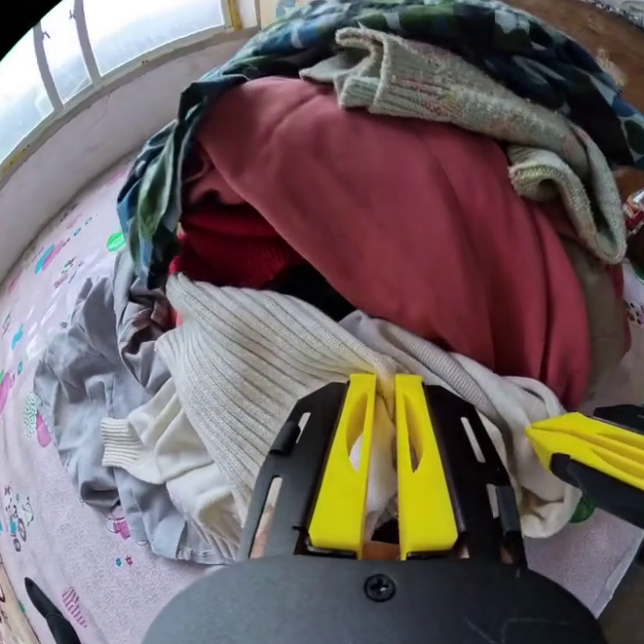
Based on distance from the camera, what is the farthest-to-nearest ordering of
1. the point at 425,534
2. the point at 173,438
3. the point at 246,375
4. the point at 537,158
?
the point at 173,438 → the point at 246,375 → the point at 537,158 → the point at 425,534

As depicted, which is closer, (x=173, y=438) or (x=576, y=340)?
(x=576, y=340)

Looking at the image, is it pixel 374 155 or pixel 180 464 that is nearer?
pixel 374 155

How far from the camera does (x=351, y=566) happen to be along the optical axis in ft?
0.137

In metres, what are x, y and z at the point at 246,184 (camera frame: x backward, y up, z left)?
(-0.197, 0.104, 0.059)

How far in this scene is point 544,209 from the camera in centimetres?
15.8

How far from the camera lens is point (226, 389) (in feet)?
0.744

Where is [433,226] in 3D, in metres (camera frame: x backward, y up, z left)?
(-0.170, 0.066, -0.071)

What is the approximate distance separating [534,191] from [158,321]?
0.443 m

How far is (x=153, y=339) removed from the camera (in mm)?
345

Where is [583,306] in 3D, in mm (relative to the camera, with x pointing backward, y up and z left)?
(-155, 25, -204)

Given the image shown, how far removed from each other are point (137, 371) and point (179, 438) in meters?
0.098

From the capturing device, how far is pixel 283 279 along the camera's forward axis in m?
0.248

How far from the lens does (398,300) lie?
0.195m

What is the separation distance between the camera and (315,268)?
0.766 ft

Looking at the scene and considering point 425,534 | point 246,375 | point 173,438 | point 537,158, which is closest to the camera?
point 425,534

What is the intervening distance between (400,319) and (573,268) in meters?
0.153

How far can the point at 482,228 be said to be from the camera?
0.542 feet

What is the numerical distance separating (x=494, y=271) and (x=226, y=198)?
221 mm

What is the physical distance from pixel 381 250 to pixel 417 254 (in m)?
0.025

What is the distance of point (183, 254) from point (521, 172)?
0.327m

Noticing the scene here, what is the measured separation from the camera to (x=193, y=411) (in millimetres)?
244

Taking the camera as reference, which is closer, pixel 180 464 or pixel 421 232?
pixel 421 232
